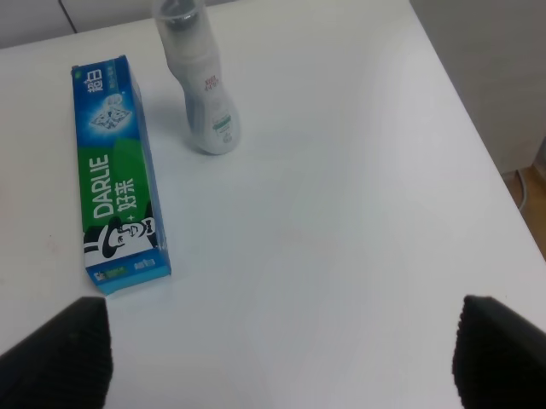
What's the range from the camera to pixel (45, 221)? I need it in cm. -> 45.7 cm
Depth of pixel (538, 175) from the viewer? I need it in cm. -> 123.7 cm
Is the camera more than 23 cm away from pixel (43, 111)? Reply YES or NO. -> YES
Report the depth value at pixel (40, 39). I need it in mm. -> 658 mm
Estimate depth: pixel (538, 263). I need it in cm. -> 37.8 cm
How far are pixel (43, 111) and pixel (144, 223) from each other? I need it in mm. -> 240 mm
